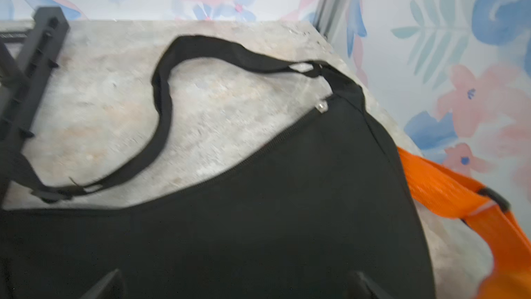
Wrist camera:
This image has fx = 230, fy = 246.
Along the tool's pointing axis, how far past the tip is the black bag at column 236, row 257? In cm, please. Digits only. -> 3.9
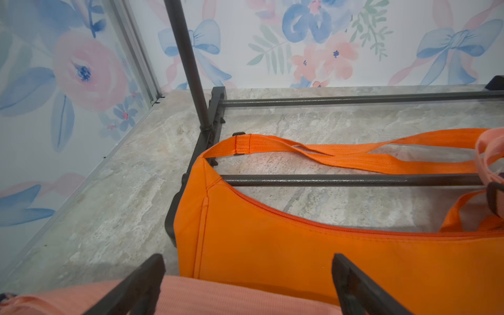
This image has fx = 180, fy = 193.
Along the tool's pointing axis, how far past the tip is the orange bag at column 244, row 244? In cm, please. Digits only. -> 4.1
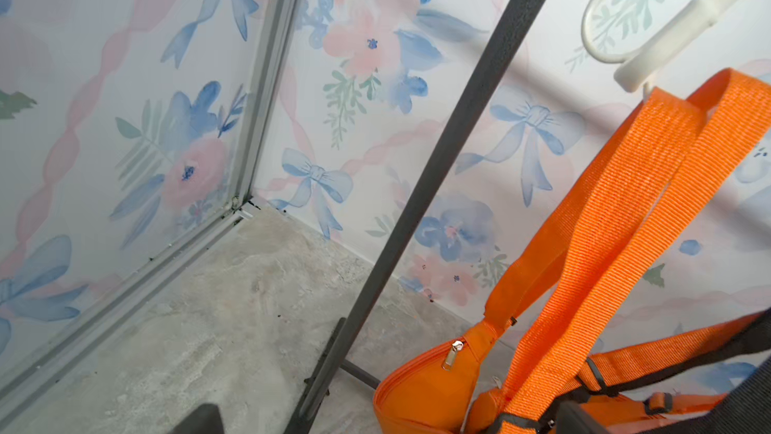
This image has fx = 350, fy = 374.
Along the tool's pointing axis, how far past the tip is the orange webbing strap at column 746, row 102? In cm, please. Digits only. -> 11.1
